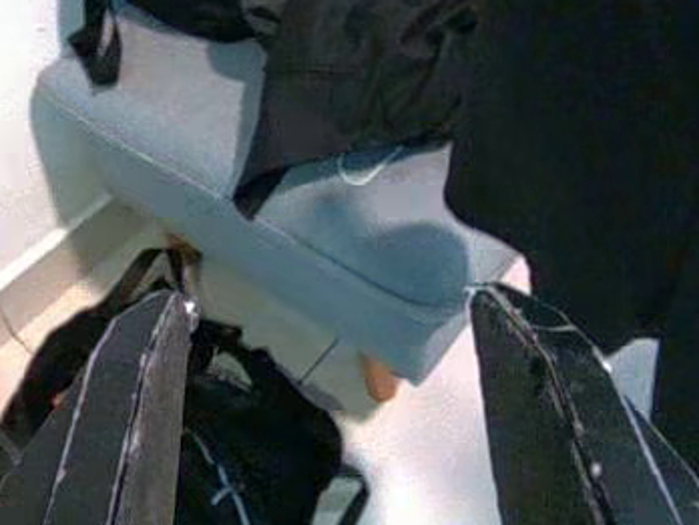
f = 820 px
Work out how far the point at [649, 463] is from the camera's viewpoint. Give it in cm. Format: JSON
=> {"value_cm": 8.0}
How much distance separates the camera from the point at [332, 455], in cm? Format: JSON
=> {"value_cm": 94.2}
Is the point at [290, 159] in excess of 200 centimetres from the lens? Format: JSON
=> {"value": false}
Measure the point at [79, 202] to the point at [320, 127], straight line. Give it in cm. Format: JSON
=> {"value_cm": 49.4}
